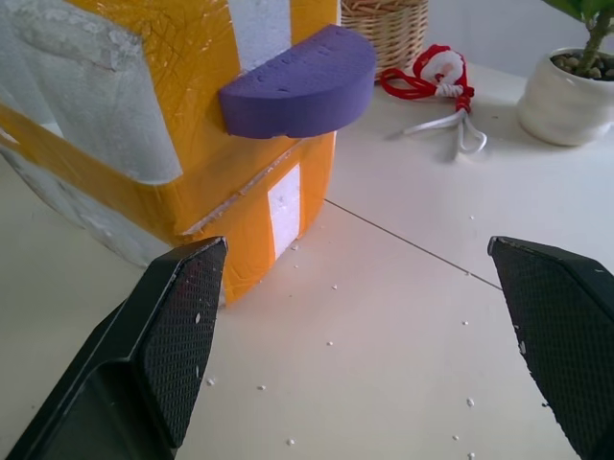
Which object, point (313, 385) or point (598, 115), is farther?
point (598, 115)

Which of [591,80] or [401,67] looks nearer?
[591,80]

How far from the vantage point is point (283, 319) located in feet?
0.891

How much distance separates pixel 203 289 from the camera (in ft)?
0.278

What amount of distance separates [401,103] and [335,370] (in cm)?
35.6

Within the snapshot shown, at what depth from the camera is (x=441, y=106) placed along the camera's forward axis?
474mm

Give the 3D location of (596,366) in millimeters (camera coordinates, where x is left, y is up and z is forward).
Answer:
(-49, -23, 64)

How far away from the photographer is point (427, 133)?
0.433m

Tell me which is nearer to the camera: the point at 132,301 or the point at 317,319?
the point at 132,301

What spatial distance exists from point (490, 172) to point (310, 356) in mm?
269

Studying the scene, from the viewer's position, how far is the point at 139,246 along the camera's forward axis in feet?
0.830

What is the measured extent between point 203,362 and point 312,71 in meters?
0.141

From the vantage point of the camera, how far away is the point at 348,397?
23.5cm

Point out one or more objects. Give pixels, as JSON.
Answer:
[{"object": "red-and-white cord", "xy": [442, 80]}]

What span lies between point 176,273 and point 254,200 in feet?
0.530

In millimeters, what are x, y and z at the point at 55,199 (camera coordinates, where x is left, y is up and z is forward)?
(203, 24, 304)

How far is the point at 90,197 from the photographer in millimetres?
235

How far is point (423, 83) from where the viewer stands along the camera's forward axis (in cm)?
49.2
